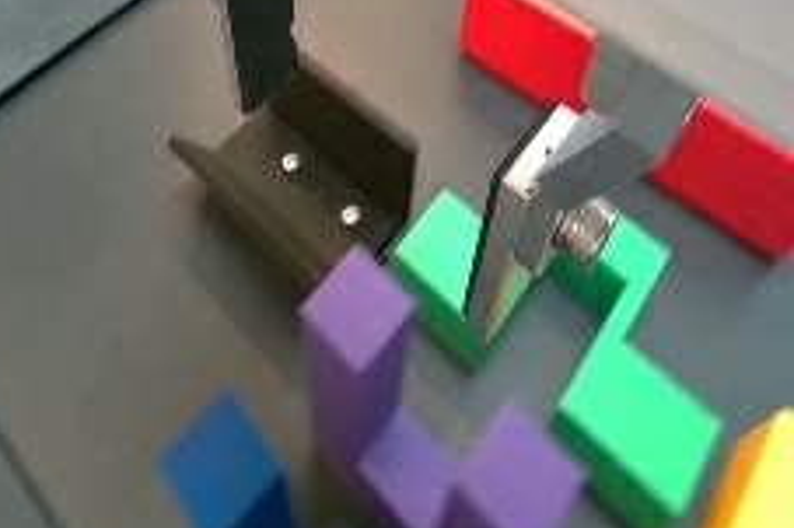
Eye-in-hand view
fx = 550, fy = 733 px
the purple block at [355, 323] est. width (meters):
0.037
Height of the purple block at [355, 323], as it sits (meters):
0.100
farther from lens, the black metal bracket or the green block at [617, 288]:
black metal bracket
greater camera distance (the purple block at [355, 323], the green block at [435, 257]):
green block
